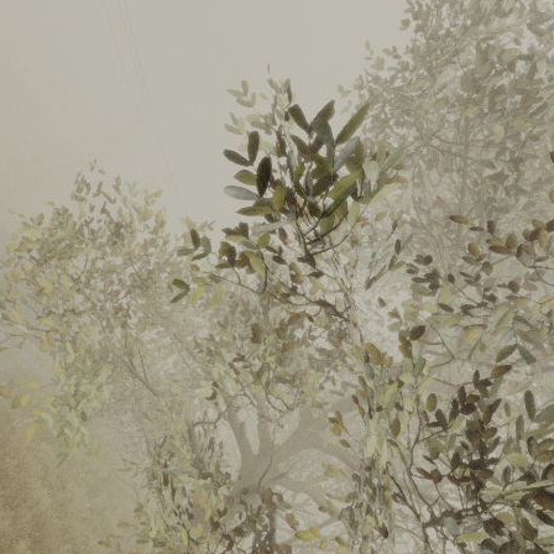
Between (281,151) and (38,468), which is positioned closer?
(281,151)

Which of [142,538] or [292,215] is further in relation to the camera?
[142,538]

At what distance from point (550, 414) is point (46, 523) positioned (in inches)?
287

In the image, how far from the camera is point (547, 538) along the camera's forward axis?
2.11 meters

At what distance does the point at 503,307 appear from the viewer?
2948 mm

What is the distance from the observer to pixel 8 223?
697 inches

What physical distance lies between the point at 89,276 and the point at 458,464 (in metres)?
4.88

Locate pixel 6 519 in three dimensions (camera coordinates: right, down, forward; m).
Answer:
(-4.03, 3.62, 5.31)

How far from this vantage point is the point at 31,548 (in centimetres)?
602

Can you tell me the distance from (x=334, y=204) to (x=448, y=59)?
11.9ft

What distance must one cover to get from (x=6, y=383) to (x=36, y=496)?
121 inches

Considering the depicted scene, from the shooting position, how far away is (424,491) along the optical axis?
681cm

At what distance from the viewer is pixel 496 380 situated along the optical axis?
2.83 meters

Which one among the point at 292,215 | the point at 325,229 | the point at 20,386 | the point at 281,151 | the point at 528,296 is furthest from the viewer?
the point at 20,386

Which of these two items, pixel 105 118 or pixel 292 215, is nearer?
pixel 292 215

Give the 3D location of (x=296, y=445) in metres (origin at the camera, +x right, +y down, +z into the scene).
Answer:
(0.33, 3.42, 7.96)

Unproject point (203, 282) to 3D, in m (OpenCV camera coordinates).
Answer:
(-0.54, 0.04, 2.79)

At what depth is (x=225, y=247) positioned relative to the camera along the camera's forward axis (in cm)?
268

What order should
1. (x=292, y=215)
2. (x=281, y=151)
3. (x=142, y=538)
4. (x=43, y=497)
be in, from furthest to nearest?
(x=43, y=497) → (x=142, y=538) → (x=281, y=151) → (x=292, y=215)

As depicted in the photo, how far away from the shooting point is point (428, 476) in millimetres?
2701

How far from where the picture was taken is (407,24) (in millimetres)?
4161

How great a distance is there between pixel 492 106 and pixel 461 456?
334 cm

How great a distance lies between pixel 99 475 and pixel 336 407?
6.71 m
